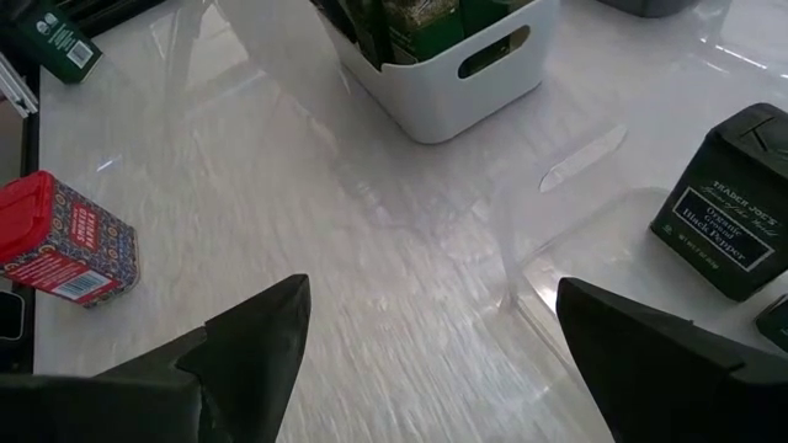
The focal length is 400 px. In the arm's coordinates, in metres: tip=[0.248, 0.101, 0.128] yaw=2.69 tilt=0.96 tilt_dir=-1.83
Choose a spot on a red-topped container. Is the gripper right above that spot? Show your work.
Red-topped container: at (67, 241)
Where the gripper would land: (479, 384)
Gap right in the image ≈ -0.250 m
Gap up in the image ≈ 0.087 m
Image right, in the arm's axes = (cos(yaw), sin(yaw)) = (cos(2.69), sin(2.69)) = (-0.900, 0.436)
Image up, in the arm's axes = (-sin(yaw), cos(yaw)) = (-0.436, -0.900)
Move = gap right × image right + gap up × image up = -0.250 × (-0.900, 0.436) + 0.087 × (-0.436, -0.900) = (0.187, -0.187) m
New position = tip + move = (0.248, 0.101) + (0.187, -0.187) = (0.435, -0.086) m
Length of the move = √(0.187² + (-0.187)²) = 0.264 m
Lined up (within 0.02 m)? 0.264 ≥ 0.02, so no
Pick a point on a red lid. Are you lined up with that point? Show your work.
Red lid: at (26, 195)
Where the gripper would land: (479, 384)
Gap right in the image ≈ -0.272 m
Gap up in the image ≈ 0.112 m
Image right, in the arm's axes = (cos(yaw), sin(yaw)) = (cos(2.69), sin(2.69)) = (-0.900, 0.436)
Image up, in the arm's axes = (-sin(yaw), cos(yaw)) = (-0.436, -0.900)
Move = gap right × image right + gap up × image up = -0.272 × (-0.900, 0.436) + 0.112 × (-0.436, -0.900) = (0.196, -0.219) m
New position = tip + move = (0.248, 0.101) + (0.196, -0.219) = (0.444, -0.118) m
Length of the move = √(0.196² + (-0.219)²) = 0.294 m
Lined up (within 0.02 m)? 0.294 ≥ 0.02, so no
